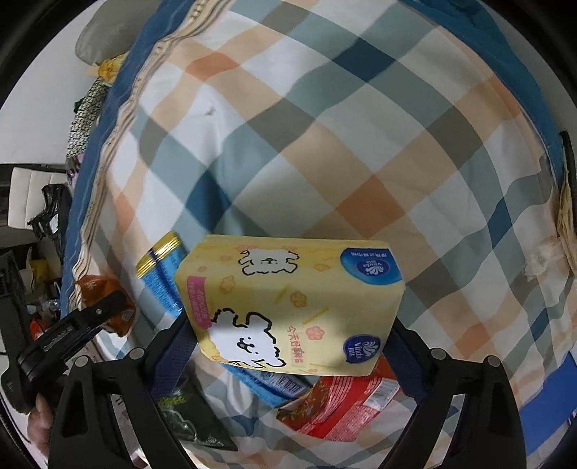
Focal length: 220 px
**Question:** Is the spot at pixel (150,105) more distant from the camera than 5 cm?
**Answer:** yes

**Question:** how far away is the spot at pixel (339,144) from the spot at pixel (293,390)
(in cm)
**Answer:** 13.6 cm

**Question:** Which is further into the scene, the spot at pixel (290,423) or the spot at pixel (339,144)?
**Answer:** the spot at pixel (290,423)

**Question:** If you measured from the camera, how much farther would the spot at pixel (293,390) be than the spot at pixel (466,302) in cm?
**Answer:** 2.3 cm

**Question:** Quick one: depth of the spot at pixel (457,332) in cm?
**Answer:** 9.4 cm

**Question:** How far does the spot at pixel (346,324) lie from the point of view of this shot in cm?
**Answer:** 7.4 cm

